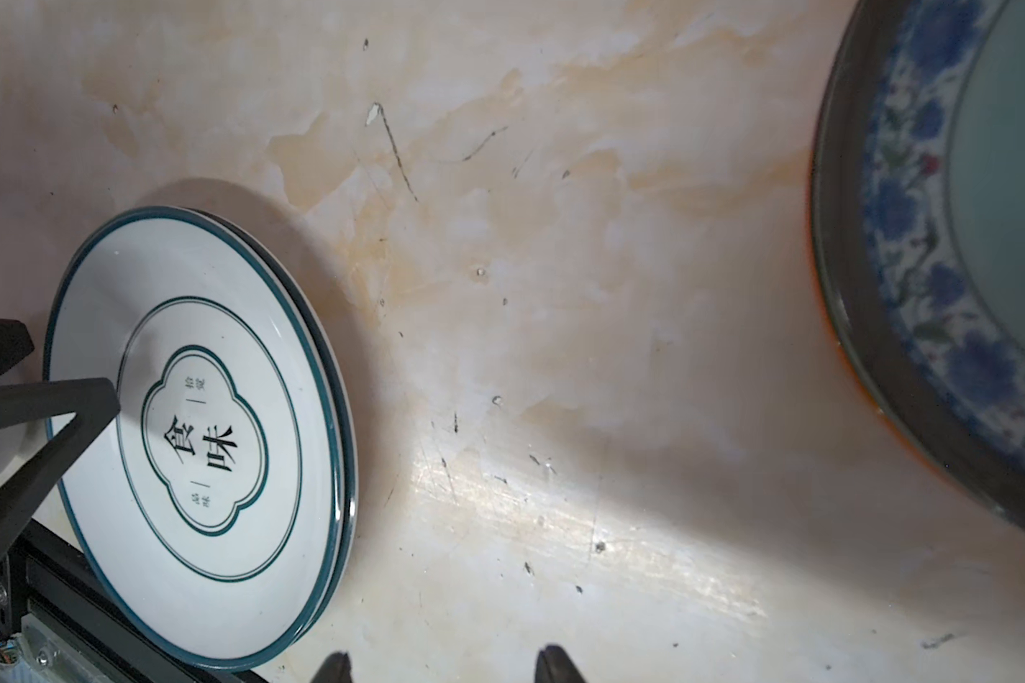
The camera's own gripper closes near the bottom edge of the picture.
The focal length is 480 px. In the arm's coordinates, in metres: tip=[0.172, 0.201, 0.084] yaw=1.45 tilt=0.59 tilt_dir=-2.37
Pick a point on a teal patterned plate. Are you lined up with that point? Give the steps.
Teal patterned plate: at (1004, 288)
Spot straight below the gripper: (543, 538)
Offset right in the image ≈ 0.095 m
Offset up in the image ≈ 0.070 m
Image right, in the arm's axes = (cos(yaw), sin(yaw)) = (cos(1.45), sin(1.45)) = (0.121, 0.993)
Image up, in the arm's axes = (-sin(yaw), cos(yaw)) = (-0.993, 0.121)
Move = offset right × image right + offset up × image up = 0.095 × (0.121, 0.993) + 0.070 × (-0.993, 0.121) = (-0.058, 0.103) m
New position = tip + move = (0.172, 0.201) + (-0.058, 0.103) = (0.114, 0.304) m
Length of the move = √((-0.058)² + 0.103²) = 0.118 m
Lined up (within 0.02 m)? 0.118 ≥ 0.02, so no
